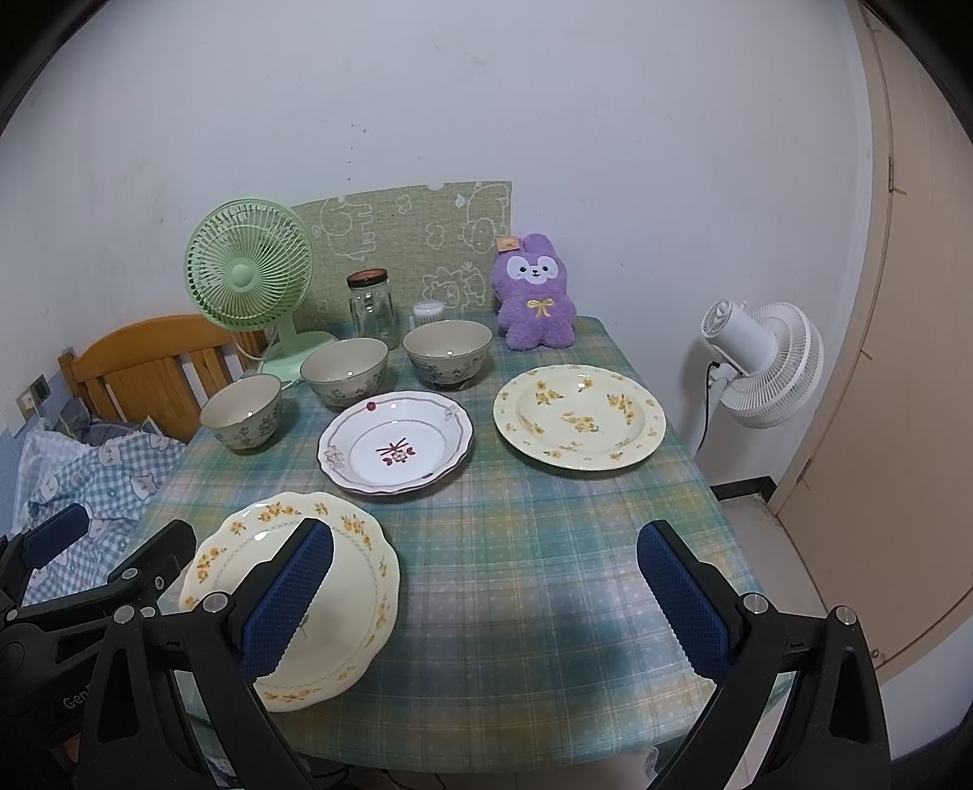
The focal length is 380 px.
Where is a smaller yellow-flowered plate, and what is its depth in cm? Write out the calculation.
Position in the image: (585, 418)
Endpoints: (493, 407), (665, 427)
Apparent size = √((665 - 493)² + (427 - 407)²) = 173 px
Physical size ≈ 20.7 cm
Distance = focal length · physical size / apparent size = 380 · 20.7 / 173 = 45.5 cm
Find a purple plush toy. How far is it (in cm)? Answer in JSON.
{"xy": [528, 281], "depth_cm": 60.6}
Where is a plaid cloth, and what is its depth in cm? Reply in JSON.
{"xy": [532, 648], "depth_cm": 24.7}
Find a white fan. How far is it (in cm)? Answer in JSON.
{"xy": [772, 349], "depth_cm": 58.5}
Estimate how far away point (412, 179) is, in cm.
58.5
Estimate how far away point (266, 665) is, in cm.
6.1
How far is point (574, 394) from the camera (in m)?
0.50
